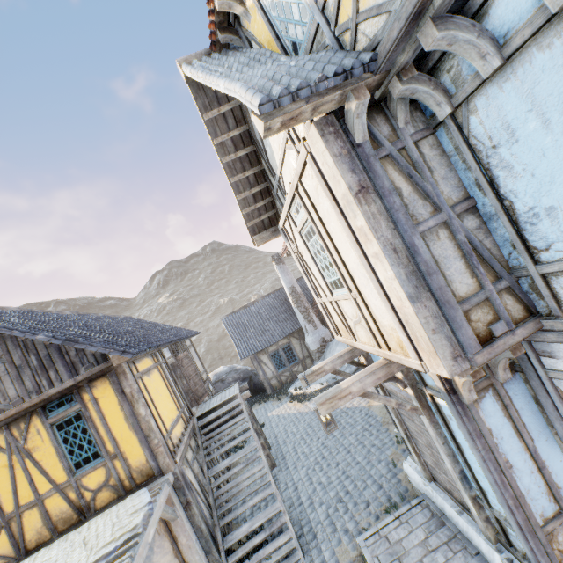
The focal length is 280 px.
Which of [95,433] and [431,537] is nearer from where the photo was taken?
[431,537]

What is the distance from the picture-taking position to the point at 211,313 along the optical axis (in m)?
75.6

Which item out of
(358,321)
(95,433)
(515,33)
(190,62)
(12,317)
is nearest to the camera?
(515,33)

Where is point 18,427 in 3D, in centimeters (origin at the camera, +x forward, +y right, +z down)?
(637, -594, 331)

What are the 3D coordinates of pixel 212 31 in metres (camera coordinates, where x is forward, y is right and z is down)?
(4.59, -1.13, -4.08)

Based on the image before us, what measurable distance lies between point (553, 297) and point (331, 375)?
44.8 ft

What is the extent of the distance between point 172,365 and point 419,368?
10738 mm

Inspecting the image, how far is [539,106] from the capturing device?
86.4 inches

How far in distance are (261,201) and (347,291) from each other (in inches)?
138

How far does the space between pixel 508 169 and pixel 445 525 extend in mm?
5721

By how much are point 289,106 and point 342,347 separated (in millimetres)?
15006

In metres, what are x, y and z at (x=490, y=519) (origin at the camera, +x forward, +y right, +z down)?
(4.02, 2.98, 3.40)

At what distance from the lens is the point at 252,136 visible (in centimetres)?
594

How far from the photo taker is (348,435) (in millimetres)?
10023

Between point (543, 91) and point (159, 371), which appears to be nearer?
point (543, 91)

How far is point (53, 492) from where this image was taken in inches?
248

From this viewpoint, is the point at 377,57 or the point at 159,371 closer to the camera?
the point at 377,57

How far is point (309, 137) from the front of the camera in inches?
126

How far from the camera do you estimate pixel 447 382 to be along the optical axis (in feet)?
11.1

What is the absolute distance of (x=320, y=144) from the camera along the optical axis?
3.04 m

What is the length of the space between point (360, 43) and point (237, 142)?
3.71 m

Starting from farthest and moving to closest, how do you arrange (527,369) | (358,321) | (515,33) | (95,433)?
(95,433), (358,321), (527,369), (515,33)

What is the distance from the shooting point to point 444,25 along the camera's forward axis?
2164 mm
